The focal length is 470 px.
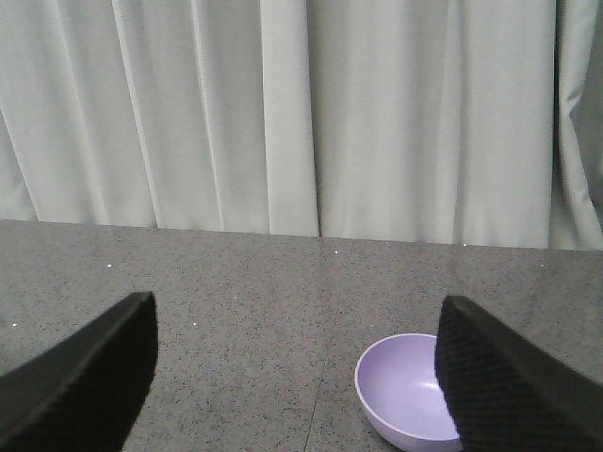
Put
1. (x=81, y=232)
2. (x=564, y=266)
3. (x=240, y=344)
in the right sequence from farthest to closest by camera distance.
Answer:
(x=81, y=232) > (x=564, y=266) > (x=240, y=344)

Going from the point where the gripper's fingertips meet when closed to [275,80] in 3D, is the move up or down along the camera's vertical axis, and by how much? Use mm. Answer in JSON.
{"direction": "up", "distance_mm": 236}

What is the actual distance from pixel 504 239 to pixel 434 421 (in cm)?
41.4

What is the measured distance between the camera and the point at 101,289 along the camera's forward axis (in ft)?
2.441

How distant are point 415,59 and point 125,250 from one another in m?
0.591

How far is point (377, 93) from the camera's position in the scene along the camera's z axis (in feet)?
2.415

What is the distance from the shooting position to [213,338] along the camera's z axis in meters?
0.625

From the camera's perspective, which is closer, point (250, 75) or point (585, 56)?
point (585, 56)

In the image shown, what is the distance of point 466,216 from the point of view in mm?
797

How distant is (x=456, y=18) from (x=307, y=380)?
1.755ft

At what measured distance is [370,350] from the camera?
0.499 meters

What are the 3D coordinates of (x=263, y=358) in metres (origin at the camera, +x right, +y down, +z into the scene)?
(-0.048, 0.182, 0.584)

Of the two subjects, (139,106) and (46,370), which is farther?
(139,106)

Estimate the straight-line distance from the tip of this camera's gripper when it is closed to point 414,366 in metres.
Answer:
0.434

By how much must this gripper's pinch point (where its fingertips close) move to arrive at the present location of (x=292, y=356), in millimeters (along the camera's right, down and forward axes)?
(-12, 150, 464)

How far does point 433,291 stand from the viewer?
0.686 metres

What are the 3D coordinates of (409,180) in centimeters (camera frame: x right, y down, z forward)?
(17.9, -5.2, 78.3)

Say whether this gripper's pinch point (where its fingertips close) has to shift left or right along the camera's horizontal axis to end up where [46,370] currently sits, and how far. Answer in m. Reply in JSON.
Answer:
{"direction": "left", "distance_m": 0.043}

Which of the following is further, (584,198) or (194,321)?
(584,198)

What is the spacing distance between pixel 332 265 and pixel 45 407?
0.704 m

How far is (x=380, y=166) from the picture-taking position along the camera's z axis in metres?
0.788

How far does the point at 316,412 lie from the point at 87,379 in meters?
0.462

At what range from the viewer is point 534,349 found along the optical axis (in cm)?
9.3

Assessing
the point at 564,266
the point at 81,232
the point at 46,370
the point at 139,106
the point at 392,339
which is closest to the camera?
the point at 46,370

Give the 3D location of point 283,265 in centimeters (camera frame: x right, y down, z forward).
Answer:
(-3.1, 8.9, 77.5)

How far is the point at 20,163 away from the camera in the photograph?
0.928m

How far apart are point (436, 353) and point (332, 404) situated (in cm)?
42.3
